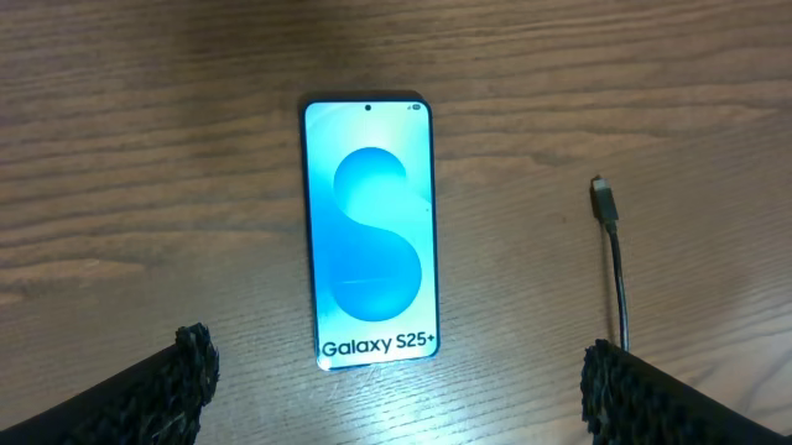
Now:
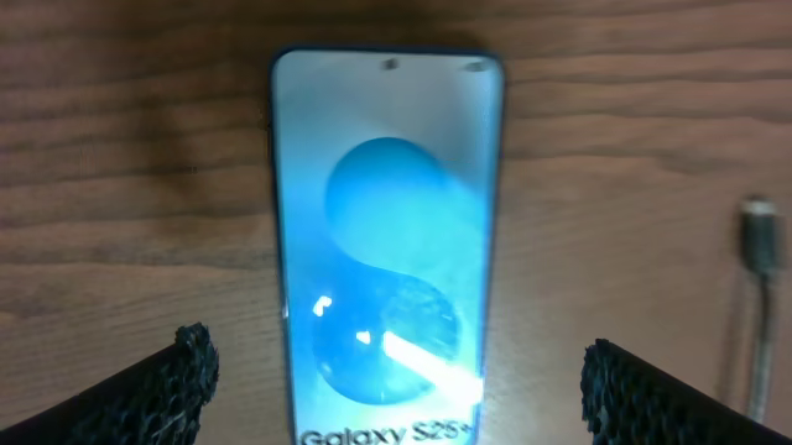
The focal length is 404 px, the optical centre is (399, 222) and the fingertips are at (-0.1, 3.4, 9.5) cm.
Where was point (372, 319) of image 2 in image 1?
[367, 262]
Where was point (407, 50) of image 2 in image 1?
[377, 99]
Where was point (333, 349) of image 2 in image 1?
[344, 284]
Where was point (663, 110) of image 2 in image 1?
[530, 128]
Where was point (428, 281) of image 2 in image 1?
[400, 234]
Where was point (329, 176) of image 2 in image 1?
[337, 170]
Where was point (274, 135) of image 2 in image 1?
[305, 148]
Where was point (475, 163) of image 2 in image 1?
[421, 161]
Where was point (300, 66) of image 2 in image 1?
[319, 110]
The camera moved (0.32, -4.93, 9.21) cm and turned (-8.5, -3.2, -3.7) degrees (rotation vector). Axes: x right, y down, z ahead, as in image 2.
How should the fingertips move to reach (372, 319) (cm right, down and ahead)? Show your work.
Match in image 1: (367, 262)
Lens distortion: small
With the camera's turn undone = (367, 262) rotated by (8.5, 3.2, 3.7) degrees = (389, 201)
Shift in y = 201 - 319 = -118 px
Pixels from centre = 201 - 222 = -21 px
Depth = (focal length * move down - pixels from centre * move ahead) / shift = (404 * (-4.93) - (-21) * 9.21) / (-118) = (-1991.72 - (-193.41)) / (-118) = -1798.31 / (-118) = 15.2 cm
Right of the camera = (x - centre x) * depth / focal length = (372 - 399) * 15.2 / 404 = -1.0 cm
Down from the camera = (y - centre y) * depth / focal length = (319 - 222) * 15.2 / 404 = 3.6 cm
From the fingertips = (right, down, depth) - fingertips = (-1.0, 3.6, 15.2) - (-0.1, 3.4, 9.5) = (-0.9, 0.2, 5.7) cm
If I closed now, would that point be between the fingertips? no
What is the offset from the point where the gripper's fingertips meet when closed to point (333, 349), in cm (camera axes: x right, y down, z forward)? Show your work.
Match in image 1: (344, 284)
Lens distortion: small
With the camera's turn undone = (344, 284) rotated by (8.5, 3.2, 3.7) degrees = (365, 221)
Shift in y = 221 - 349 = -128 px
Pixels from centre = 221 - 222 = -1 px
Depth = (focal length * move down - pixels from centre * move ahead) / shift = (404 * (-4.93) - (-1) * 9.21) / (-128) = (-1991.72 - (-9.21)) / (-128) = -1982.51 / (-128) = 15.5 cm
Right of the camera = (x - centre x) * depth / focal length = (333 - 399) * 15.5 / 404 = -2.5 cm
Down from the camera = (y - centre y) * depth / focal length = (349 - 222) * 15.5 / 404 = 4.9 cm
From the fingertips = (right, down, depth) - fingertips = (-2.5, 4.9, 15.5) - (-0.1, 3.4, 9.5) = (-2.4, 1.5, 6.0) cm
If I closed now, would that point be between the fingertips? no
